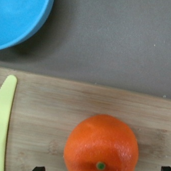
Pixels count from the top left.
range offset the surface at (133, 56) behind the orange at pixel (100, 152) - 5.5 cm
depth to the surface at (60, 56) - 23.7 cm
distance camera to the surface at (121, 169) - 16.9 cm
the surface at (121, 169) to the orange at pixel (100, 152) dist - 2.5 cm
the surface at (65, 114) / the surface at (45, 65) distance - 6.2 cm
the surface at (118, 167) camera depth - 16.9 cm
the surface at (45, 65) depth estimate - 24.1 cm
d(the surface at (26, 4), the surface at (60, 56)) - 6.4 cm
